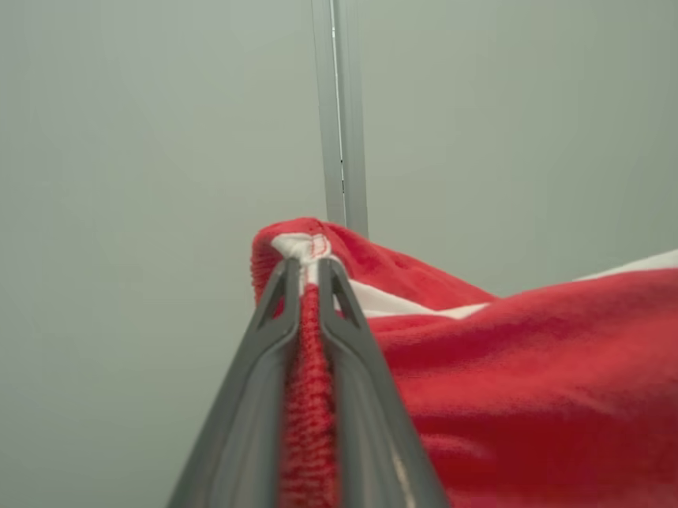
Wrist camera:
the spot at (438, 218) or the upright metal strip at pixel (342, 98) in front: the upright metal strip at pixel (342, 98)
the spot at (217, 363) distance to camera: 559 millimeters
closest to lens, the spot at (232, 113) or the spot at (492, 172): the spot at (232, 113)
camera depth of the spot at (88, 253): 454 millimeters
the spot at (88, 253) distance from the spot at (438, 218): 521 millimeters
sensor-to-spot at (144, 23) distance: 427 millimeters
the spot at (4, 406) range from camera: 455 millimeters
